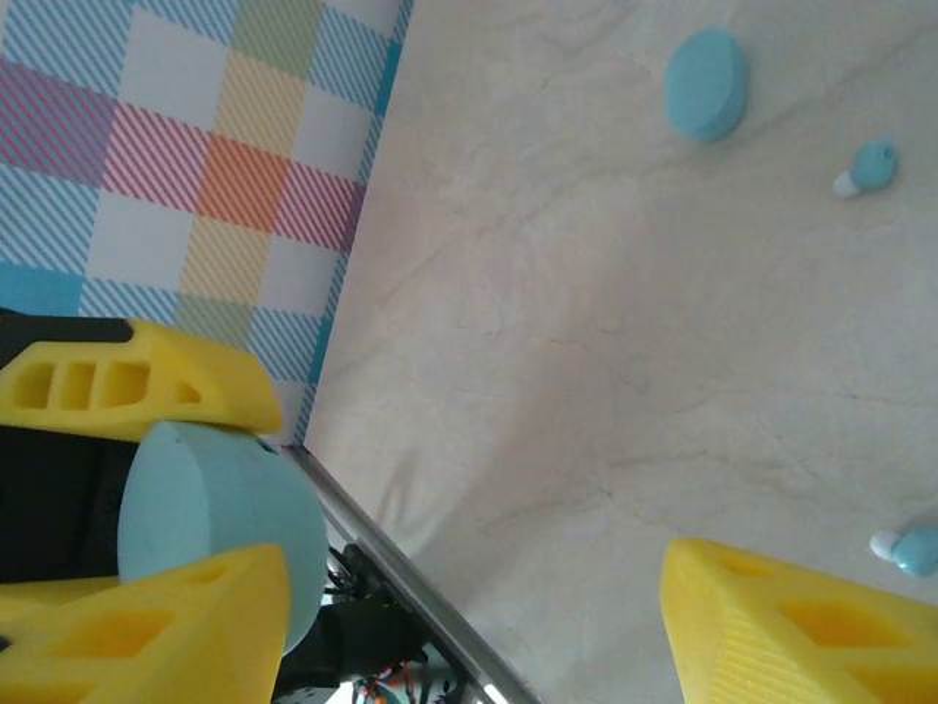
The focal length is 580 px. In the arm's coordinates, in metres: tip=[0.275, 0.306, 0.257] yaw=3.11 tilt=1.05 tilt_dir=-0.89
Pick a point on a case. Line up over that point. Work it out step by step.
Case: at (205, 519)
Spot straight below the gripper: (897, 523)
Gap right in the picture ~ -0.029 m
Gap up in the picture ~ 0.008 m
Picture right, in the arm's axes = (cos(yaw), sin(yaw)) = (cos(3.11), sin(3.11)) = (-1.000, 0.032)
Picture up, in the arm's axes = (-sin(yaw), cos(yaw)) = (-0.032, -1.000)
Move = gap right * picture right + gap up * picture up = -0.029 * (-1.000, 0.032) + 0.008 * (-0.032, -1.000) = (0.029, -0.009) m
New position = tip + move = (0.275, 0.306) + (0.029, -0.009) = (0.304, 0.297) m
Distance to move = sqrt(0.029**2 + (-0.009)**2) = 0.030 m
Lined up to begin with (within 0.02 m)? 0.030 >= 0.02, so no
